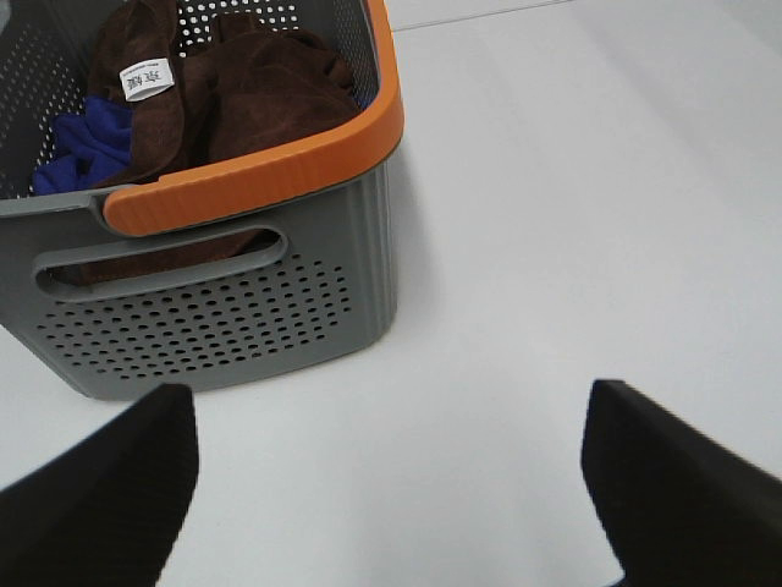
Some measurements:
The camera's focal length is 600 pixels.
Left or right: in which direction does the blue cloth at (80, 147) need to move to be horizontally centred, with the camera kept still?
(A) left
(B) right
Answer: (B)
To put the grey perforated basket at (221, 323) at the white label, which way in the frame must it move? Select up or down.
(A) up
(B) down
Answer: (A)
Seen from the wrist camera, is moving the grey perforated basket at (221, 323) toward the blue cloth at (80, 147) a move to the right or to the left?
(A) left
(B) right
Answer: (A)
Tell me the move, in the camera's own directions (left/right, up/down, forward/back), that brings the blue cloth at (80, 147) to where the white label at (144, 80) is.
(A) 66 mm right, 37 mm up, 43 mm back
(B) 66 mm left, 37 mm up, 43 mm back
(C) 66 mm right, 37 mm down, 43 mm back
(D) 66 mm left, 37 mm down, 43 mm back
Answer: (A)
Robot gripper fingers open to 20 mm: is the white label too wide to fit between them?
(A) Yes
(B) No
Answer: (A)
